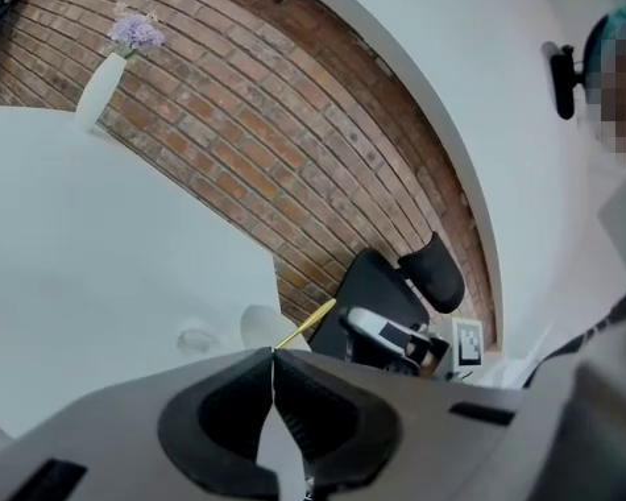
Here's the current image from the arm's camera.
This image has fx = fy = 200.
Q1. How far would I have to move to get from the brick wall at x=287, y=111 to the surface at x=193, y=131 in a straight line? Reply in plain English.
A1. About 27.8 centimeters apart.

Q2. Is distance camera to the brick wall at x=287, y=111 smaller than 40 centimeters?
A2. No

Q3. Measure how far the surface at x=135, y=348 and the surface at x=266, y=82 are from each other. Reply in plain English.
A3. Somewhere around 65.6 centimeters.

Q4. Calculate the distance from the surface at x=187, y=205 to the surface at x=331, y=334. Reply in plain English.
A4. 61.0 centimeters

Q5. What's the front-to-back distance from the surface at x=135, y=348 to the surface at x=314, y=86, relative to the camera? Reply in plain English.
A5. Roughly 34.9 centimeters farther from the camera.

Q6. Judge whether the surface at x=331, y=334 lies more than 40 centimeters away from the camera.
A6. Yes

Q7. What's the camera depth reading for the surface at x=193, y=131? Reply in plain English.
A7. That's 44.6 centimeters.

